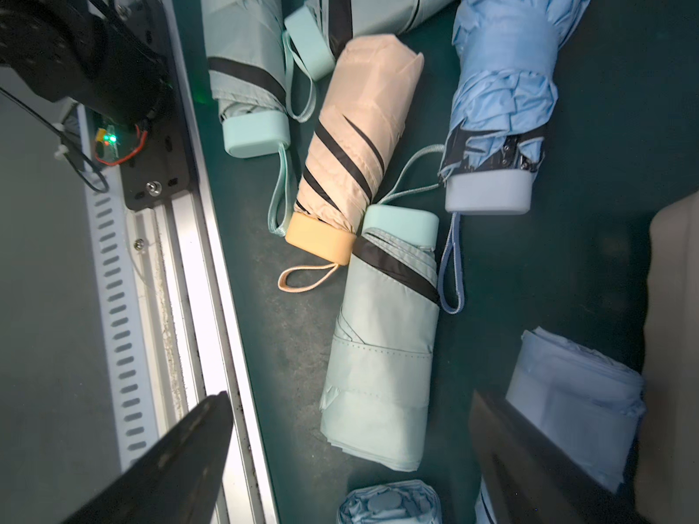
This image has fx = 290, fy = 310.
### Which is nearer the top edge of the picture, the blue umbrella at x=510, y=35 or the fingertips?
the blue umbrella at x=510, y=35

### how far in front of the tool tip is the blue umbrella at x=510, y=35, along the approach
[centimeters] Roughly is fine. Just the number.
17

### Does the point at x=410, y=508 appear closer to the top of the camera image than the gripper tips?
no

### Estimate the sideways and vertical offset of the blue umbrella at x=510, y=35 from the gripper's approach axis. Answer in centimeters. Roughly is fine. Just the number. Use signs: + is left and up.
[-10, 12]

